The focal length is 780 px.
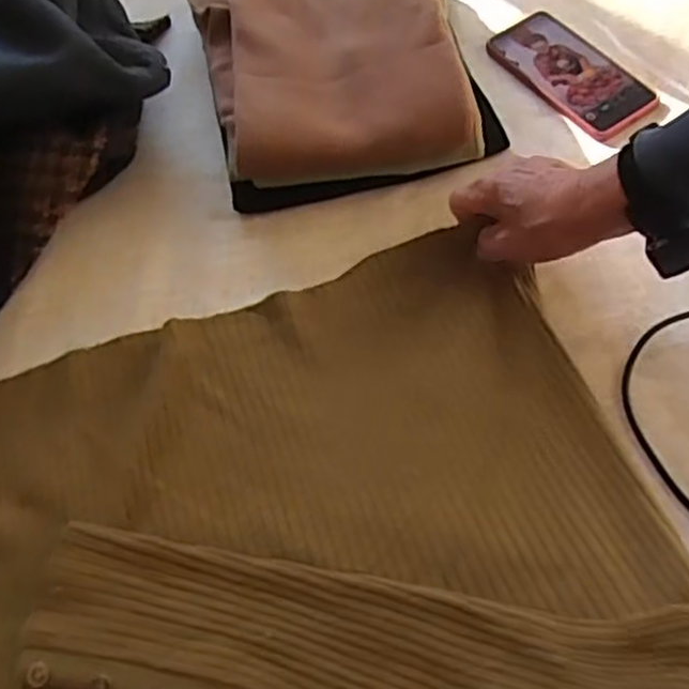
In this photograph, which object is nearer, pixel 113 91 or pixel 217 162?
pixel 113 91

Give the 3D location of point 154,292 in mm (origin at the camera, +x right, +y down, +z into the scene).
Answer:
(-150, -43, 619)

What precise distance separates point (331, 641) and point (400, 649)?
0.039 m

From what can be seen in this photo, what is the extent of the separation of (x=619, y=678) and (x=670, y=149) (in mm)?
283

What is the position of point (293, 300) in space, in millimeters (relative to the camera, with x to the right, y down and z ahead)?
(-39, -36, 600)

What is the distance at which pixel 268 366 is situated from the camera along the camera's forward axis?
0.575m

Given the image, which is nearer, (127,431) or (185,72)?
(127,431)

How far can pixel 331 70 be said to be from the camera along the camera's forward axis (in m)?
0.651

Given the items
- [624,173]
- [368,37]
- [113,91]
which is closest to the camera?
[624,173]

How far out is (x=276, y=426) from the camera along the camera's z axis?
0.550 meters

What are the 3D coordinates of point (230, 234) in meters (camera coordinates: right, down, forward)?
(-0.096, -0.095, 0.652)

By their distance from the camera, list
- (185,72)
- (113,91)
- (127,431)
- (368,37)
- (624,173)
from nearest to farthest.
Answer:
(624,173) → (127,431) → (113,91) → (368,37) → (185,72)

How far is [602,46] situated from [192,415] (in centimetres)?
49.6

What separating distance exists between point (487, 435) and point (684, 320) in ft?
0.550

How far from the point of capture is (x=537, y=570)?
0.474 m

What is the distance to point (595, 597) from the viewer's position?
1.476 feet

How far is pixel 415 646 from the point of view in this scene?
0.460 metres

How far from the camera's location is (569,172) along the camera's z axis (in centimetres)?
51.7

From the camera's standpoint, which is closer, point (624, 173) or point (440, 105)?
point (624, 173)

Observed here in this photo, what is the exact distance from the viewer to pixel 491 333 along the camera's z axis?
1.884 feet

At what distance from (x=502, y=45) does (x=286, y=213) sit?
27.3 centimetres

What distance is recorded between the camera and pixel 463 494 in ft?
1.695

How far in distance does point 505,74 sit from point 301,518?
1.472 feet
